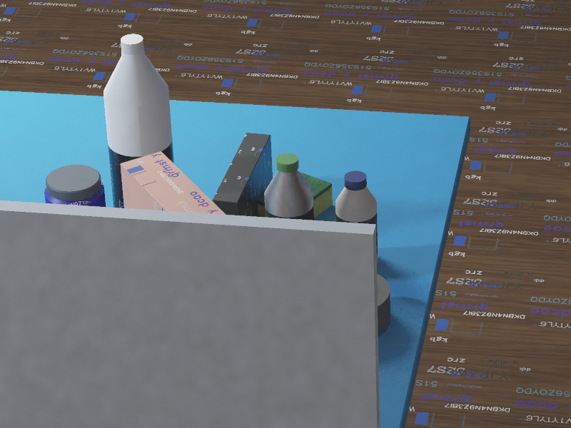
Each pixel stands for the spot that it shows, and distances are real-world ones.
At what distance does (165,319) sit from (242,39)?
2.716 meters

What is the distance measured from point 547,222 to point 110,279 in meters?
2.110

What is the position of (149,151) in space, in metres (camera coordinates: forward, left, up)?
(3.146, 0.184, 0.084)

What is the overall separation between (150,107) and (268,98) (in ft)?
6.106

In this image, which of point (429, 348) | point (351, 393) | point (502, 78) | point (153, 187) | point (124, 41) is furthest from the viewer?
point (502, 78)

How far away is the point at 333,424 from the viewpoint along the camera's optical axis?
101.01 inches

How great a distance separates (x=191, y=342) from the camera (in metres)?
2.540

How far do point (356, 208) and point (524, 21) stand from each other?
7.186ft

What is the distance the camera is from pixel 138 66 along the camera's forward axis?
122.18 inches

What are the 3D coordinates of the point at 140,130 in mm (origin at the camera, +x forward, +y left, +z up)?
(3126, 194, 112)

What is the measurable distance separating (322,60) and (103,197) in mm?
2017

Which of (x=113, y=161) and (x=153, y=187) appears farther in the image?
(x=113, y=161)

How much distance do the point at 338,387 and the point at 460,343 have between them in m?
1.654

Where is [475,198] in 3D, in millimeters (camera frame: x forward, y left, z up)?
(4589, -374, 30)

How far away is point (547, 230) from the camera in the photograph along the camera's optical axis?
448.1 cm

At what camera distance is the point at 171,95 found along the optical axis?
4.990 m

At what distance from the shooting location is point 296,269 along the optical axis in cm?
246.5

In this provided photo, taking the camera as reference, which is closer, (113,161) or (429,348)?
(113,161)

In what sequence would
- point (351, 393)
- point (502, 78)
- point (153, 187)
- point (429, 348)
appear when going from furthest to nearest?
point (502, 78)
point (429, 348)
point (153, 187)
point (351, 393)

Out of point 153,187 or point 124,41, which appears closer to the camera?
point 153,187

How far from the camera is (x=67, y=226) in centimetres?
248.8

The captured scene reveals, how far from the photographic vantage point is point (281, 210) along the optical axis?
3090 mm

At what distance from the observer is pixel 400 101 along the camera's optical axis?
4.931 metres
